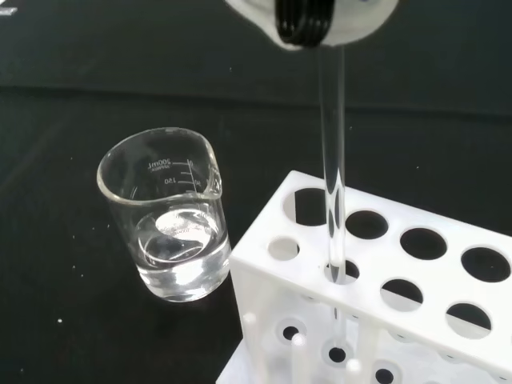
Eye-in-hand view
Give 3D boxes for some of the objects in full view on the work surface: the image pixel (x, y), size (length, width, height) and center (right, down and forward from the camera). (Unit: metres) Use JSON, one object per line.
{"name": "glass beaker", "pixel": [162, 187], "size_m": [0.065, 0.064, 0.100], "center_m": [-0.053, 0.018, 0.317]}

